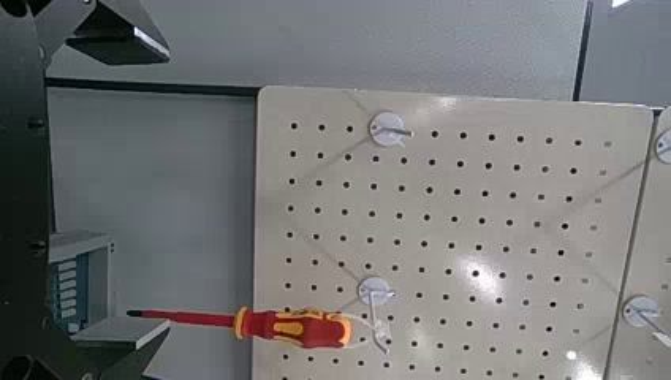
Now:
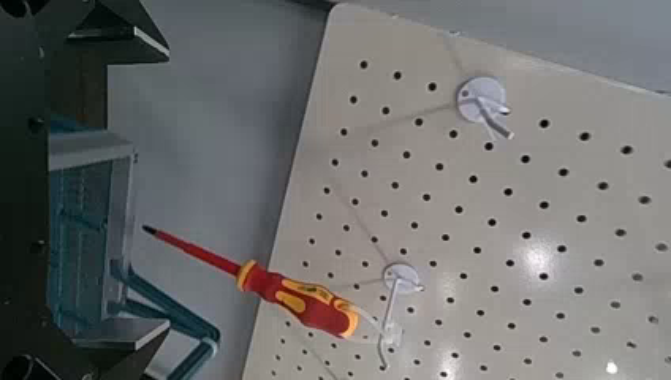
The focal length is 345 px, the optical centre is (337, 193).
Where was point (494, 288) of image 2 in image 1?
[448, 271]
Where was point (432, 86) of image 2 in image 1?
[349, 128]
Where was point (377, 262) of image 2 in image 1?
[350, 284]
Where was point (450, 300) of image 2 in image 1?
[418, 295]
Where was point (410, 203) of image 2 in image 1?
[361, 223]
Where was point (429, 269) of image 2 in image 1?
[394, 274]
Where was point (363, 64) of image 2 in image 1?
[293, 125]
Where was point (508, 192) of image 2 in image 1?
[429, 190]
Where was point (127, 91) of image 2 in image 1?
[77, 203]
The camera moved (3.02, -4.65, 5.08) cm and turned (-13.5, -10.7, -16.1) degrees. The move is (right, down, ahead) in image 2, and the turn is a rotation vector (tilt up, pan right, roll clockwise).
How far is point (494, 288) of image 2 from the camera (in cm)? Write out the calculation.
Match in image 1: (448, 271)
Lens distortion: small
Corrected for the turn = (448, 271) rotated by (13.5, 10.7, 16.1) degrees = (502, 230)
Disparity in y = 230 − 288 = -58 px
Pixels from centre = 230 − 193 = 37 px
Depth = (focal length × move down − pixels from centre × move ahead) / disparity = (345 × (-4.65) − 37 × 5.08) / (-58) = (-1604.25 − 187.96) / (-58) = -1792.21 / (-58) = 30.9 cm
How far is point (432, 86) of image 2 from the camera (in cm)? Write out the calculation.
Match in image 1: (349, 128)
Lens distortion: small
Corrected for the turn = (349, 128) rotated by (13.5, 10.7, 16.1) degrees = (450, 52)
Disparity in y = 52 − 86 = -34 px
Pixels from centre = 52 − 193 = -141 px
Depth = (focal length × move down − pixels from centre × move ahead) / disparity = (345 × (-4.65) − (-141) × 5.08) / (-34) = (-1604.25 − (-716.28)) / (-34) = -887.97 / (-34) = 26.1 cm
